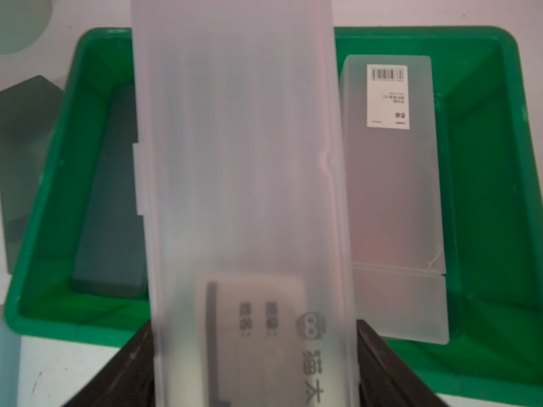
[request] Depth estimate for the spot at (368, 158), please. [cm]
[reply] 19.1 centimetres
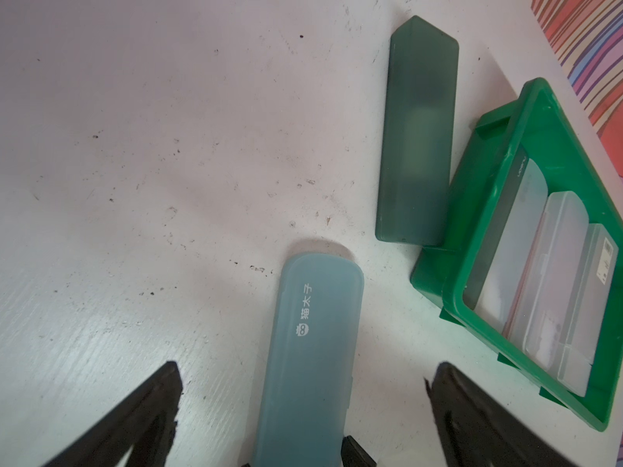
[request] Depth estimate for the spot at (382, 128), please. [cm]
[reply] 25.8 centimetres
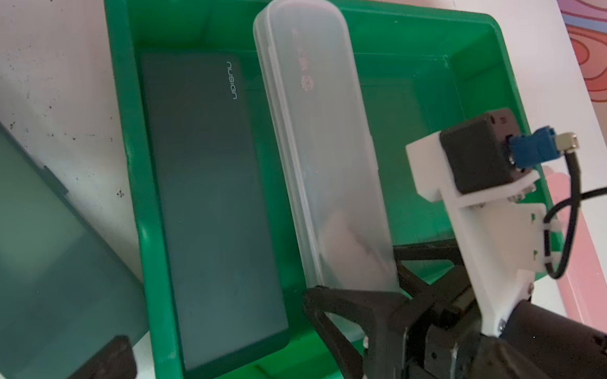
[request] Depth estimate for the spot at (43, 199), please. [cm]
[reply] 19.2 centimetres
